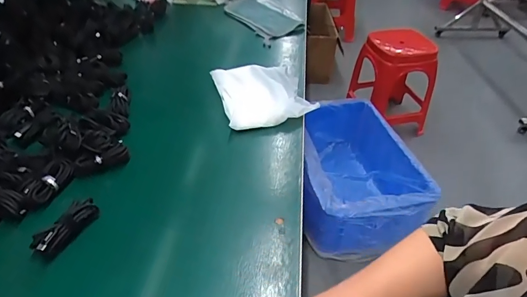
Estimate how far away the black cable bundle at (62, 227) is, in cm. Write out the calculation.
Opposite edges: (34, 252), (92, 199)
Real size ~ 9.5 cm
Apparent size = sqrt((92 - 34)**2 + (252 - 199)**2) = 79 px
Focal length ~ 360 px
Distance from the camera = focal length * real size / apparent size = 360 * 9.5 / 79 = 43.3 cm
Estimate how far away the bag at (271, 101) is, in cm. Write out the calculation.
Opposite edges: (226, 116), (318, 103)
Real size ~ 17.2 cm
Apparent size = sqrt((318 - 226)**2 + (116 - 103)**2) = 93 px
Distance from the camera = focal length * real size / apparent size = 360 * 17.2 / 93 = 66.6 cm
